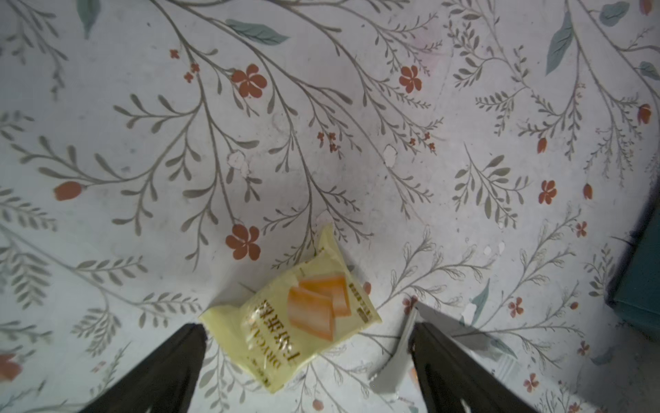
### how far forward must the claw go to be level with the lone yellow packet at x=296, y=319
about 11 millimetres

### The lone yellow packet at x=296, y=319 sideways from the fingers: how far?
left by 8 millimetres

